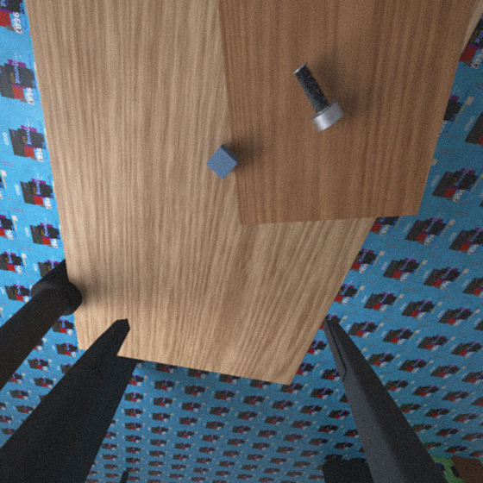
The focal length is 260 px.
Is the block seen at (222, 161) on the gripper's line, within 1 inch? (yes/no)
No
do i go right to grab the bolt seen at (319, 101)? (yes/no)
Yes
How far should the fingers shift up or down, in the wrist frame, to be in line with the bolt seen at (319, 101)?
Up: 4.1 inches
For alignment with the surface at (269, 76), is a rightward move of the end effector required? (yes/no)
Yes
